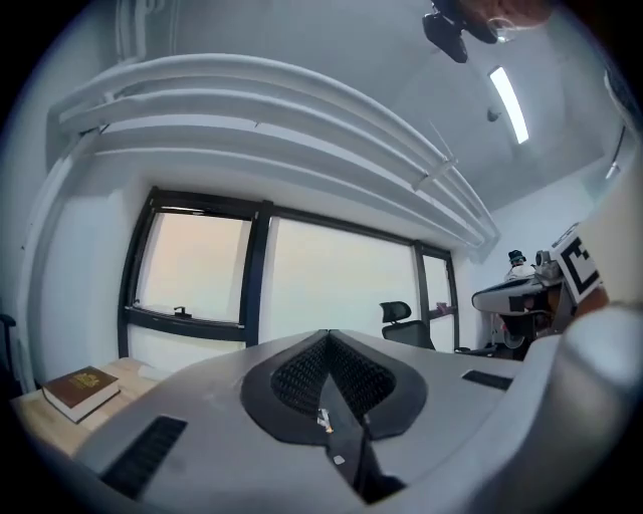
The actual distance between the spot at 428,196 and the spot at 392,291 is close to 0.96m.
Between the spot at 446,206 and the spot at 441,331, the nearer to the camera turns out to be the spot at 446,206.
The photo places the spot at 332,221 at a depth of 1.22m.
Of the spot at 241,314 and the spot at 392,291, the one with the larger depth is the spot at 392,291.
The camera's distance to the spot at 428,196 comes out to 1.18m.
